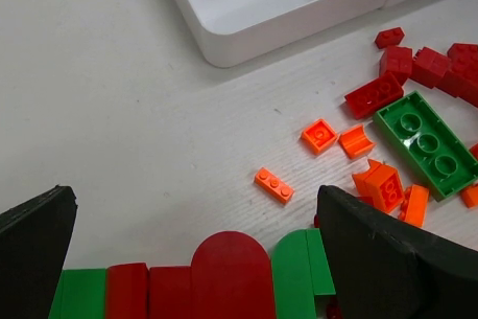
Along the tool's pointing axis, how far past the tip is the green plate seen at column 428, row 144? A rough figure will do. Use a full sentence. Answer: The along-axis distance from the fingertips to the green plate seen at column 428, row 144 works out to 3 inches.
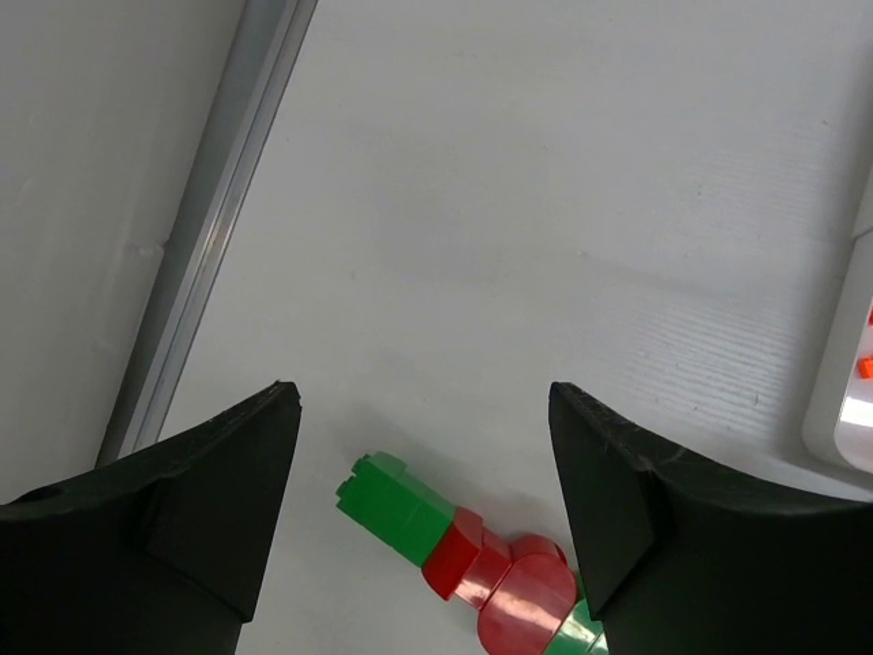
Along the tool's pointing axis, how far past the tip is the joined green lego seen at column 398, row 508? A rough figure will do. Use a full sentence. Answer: The along-axis distance from the fingertips to the joined green lego seen at column 398, row 508 works out to 1 inch.
